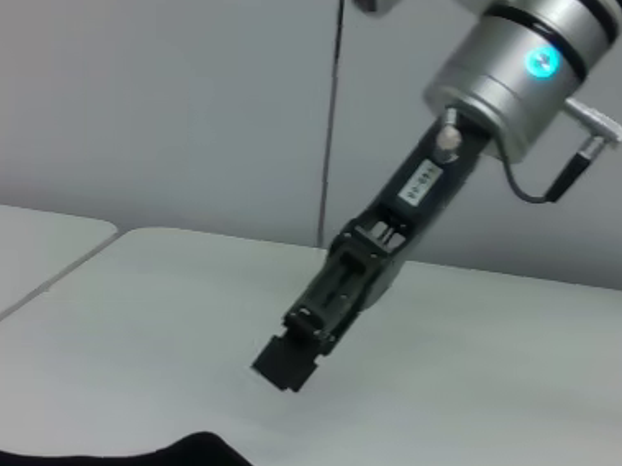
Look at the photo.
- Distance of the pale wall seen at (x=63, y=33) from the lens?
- Depth: 83.8 centimetres.
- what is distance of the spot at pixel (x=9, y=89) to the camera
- Roughly 85.9 centimetres.
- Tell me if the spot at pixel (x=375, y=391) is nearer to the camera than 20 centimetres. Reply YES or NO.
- NO
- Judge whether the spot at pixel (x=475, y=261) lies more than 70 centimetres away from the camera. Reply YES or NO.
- YES
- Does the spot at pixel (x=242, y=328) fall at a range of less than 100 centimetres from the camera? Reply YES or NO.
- YES
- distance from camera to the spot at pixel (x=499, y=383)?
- Around 60.6 centimetres.
